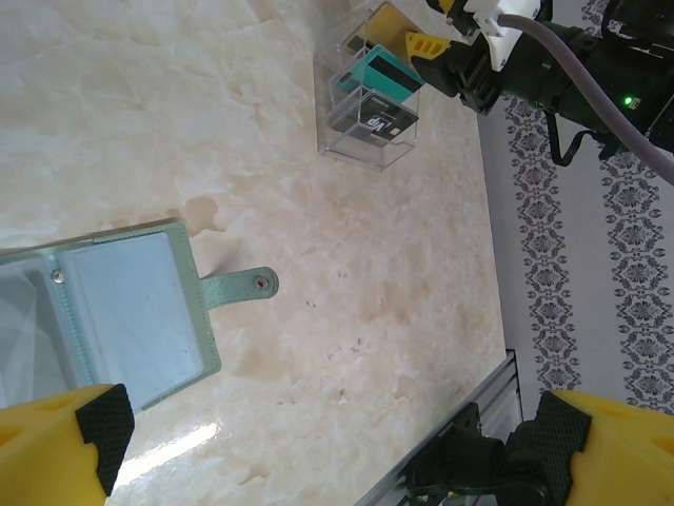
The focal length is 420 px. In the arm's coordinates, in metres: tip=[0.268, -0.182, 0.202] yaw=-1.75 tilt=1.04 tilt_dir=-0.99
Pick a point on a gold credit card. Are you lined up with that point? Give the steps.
Gold credit card: pixel (387, 25)
Going straight down, the gripper lands at: (53, 365)
Error right in the image ~ 0.209 m
Error up in the image ~ 0.290 m
Image right, in the arm's axes = (cos(yaw), sin(yaw)) = (cos(-1.75), sin(-1.75)) = (-0.178, -0.984)
Image up, in the arm's axes = (-sin(yaw), cos(yaw)) = (0.984, -0.178)
Move = error right * image right + error up * image up = 0.209 * (-0.178, -0.984) + 0.290 * (0.984, -0.178) = (0.248, -0.257) m
Goal = tip + move = (0.268, -0.182) + (0.248, -0.257) = (0.516, -0.439) m
Distance to move = sqrt(0.248**2 + (-0.257)**2) = 0.357 m
Lined up (within 0.02 m)? 0.357 >= 0.02, so no
